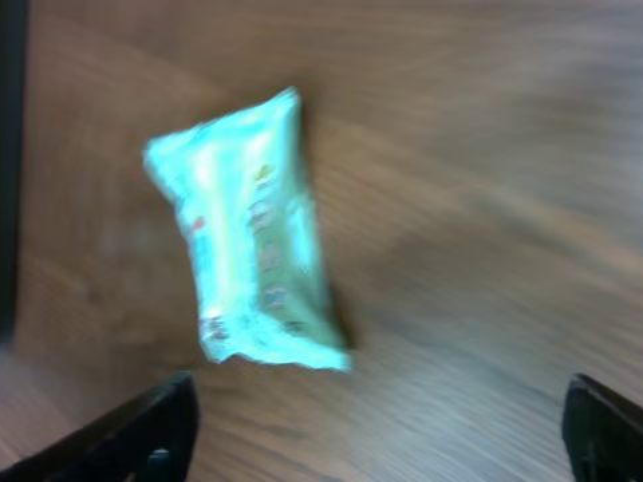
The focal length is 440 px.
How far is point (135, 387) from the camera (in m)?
0.294
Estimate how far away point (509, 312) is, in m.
0.181
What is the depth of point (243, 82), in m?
0.219
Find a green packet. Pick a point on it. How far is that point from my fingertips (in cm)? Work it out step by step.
Where the fingertips would meet: pixel (378, 398), depth ~ 9.5 cm
Green packet: pixel (224, 166), depth ~ 19.0 cm
Forward = object depth - fingertip depth = 19.0 - 9.5 = 9.5 cm
Right of the fingertips ~ -6.8 cm
Down from the fingertips ~ -6.7 cm
Distance = sqrt(forward**2 + right**2 + down**2) = sqrt(9.5**2 + (-6.8)**2 + (-6.7)**2) = 13.5 cm
